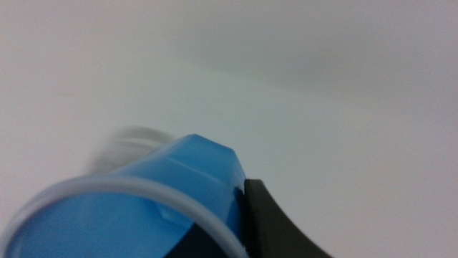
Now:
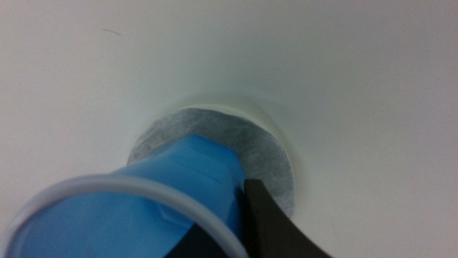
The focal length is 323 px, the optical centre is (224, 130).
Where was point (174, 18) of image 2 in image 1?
[120, 92]
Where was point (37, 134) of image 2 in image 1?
[35, 167]
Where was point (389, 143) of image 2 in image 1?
[255, 165]
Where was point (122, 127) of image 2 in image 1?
[89, 161]
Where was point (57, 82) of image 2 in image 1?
[49, 133]
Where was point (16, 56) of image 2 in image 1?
[24, 117]
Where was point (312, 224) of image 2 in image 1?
hidden
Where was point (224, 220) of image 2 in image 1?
on the gripper
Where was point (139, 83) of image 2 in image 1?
[99, 132]
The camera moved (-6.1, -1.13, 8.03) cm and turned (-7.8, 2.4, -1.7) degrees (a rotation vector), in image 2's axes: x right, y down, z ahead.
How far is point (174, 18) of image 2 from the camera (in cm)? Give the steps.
In image 1: (120, 92)
Lens distortion: small
Corrected for the turn = (120, 92) rotated by (7.8, -2.4, 1.7) degrees = (104, 42)
Parallax in x = 104 - 174 = -70 px
Pixels from centre = 104 - 224 = -120 px
Depth = (focal length × move right - pixels from centre × move ahead) / parallax = (323 × (-6.1) - (-120) × 8.03) / (-70) = (-1970.3 - (-963.6)) / (-70) = -1006.7 / (-70) = 14.4 cm
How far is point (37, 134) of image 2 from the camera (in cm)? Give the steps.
In image 1: (35, 167)
Lens distortion: small
Corrected for the turn = (35, 167) rotated by (7.8, -2.4, 1.7) degrees = (17, 117)
Parallax in x = 17 - 37 = -20 px
Pixels from centre = 17 - 224 = -207 px
Depth = (focal length × move right - pixels from centre × move ahead) / parallax = (323 × (-6.1) - (-207) × 8.03) / (-20) = (-1970.3 - (-1662.21)) / (-20) = -308.09 / (-20) = 15.4 cm
